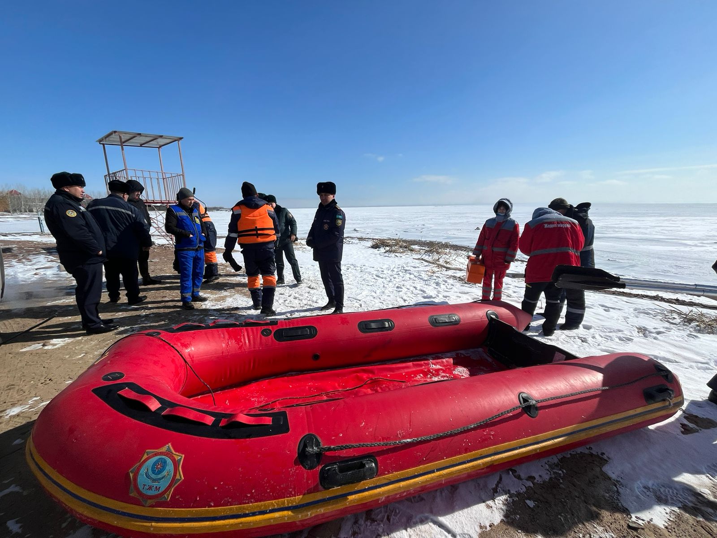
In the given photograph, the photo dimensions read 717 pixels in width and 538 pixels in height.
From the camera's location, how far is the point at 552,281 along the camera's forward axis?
327 cm

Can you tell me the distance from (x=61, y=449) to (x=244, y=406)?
1.07 m

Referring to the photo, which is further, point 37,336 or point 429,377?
point 37,336

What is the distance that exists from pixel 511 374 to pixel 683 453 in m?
1.20

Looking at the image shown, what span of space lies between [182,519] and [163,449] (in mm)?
292

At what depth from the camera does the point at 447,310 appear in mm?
3205

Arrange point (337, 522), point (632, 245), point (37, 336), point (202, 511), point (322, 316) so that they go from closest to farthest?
point (202, 511) → point (337, 522) → point (322, 316) → point (37, 336) → point (632, 245)

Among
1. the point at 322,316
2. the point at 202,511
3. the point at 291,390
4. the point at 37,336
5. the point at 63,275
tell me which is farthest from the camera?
the point at 63,275

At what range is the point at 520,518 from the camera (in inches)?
62.7

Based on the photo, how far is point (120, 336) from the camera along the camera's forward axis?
3512 mm

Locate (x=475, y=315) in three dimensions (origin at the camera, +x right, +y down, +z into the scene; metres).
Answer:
(1.24, 0.50, 3.16)

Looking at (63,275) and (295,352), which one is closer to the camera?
(295,352)

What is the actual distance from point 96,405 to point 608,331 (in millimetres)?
4907

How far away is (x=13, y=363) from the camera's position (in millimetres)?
2904

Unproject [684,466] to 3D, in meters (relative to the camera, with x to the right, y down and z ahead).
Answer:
(2.03, 1.23, 1.86)

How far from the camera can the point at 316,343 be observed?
8.88ft

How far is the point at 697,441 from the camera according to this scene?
2.02 m

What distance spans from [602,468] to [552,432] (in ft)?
1.54

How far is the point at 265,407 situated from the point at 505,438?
5.30 feet

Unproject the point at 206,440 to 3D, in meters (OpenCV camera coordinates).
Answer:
(-0.72, 0.82, 1.42)

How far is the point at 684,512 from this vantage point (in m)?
1.61

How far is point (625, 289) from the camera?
578cm

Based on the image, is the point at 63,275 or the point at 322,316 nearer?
the point at 322,316
